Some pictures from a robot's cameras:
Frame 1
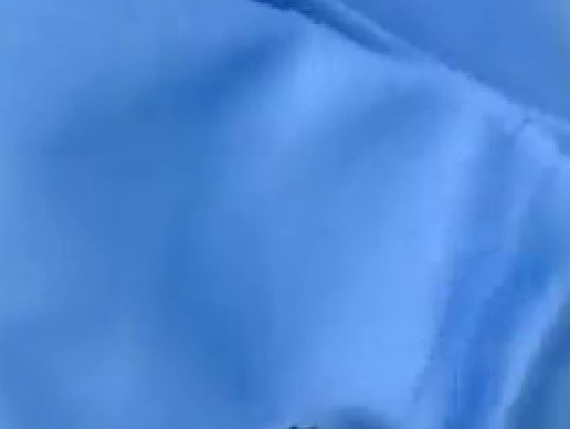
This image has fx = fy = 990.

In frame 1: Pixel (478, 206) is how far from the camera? ~12.9 cm
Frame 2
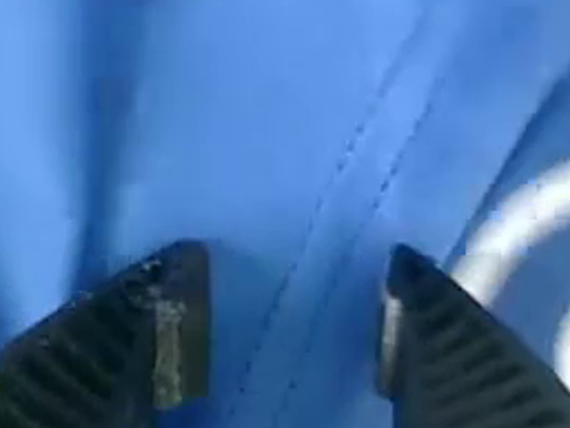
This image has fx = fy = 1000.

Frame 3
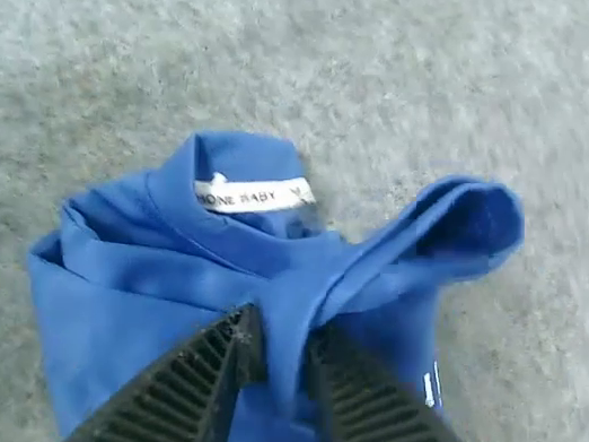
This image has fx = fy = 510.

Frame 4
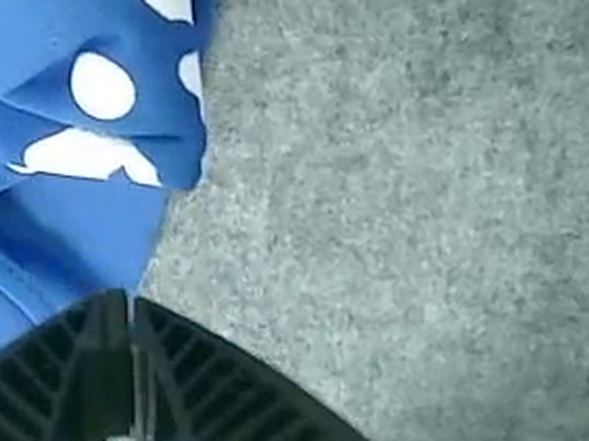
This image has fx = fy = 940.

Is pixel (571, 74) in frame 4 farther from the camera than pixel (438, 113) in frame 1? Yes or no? Yes
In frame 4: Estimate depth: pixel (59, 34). ~13.4 cm
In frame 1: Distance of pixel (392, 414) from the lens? ~13.2 cm
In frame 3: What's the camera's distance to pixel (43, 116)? ~19.4 cm
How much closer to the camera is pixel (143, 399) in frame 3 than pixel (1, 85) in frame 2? 2.6 cm
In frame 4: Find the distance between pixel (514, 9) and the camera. ~20.1 cm
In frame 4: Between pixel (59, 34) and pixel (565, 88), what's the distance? ~11.7 cm
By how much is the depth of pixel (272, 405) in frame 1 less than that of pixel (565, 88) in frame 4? 7.4 cm
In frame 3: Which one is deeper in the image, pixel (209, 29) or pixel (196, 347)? Pixel (209, 29)
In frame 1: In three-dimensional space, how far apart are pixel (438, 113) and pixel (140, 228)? ~4.1 cm
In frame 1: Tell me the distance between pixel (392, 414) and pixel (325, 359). ~1.2 cm
